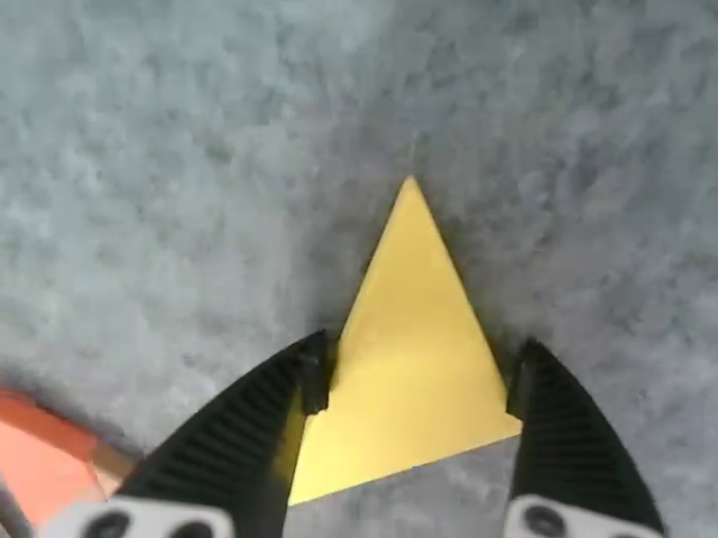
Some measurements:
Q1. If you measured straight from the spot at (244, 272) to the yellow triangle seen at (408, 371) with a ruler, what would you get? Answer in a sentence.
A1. It comes to 4.5 cm.

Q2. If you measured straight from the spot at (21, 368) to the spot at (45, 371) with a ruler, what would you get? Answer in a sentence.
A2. It comes to 0.7 cm.

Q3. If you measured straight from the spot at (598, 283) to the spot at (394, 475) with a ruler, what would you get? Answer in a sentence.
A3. It comes to 7.8 cm.

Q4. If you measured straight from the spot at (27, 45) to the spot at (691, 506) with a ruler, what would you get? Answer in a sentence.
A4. It comes to 20.0 cm.

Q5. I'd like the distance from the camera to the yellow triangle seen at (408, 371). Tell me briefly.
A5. 11.9 cm, roughly.

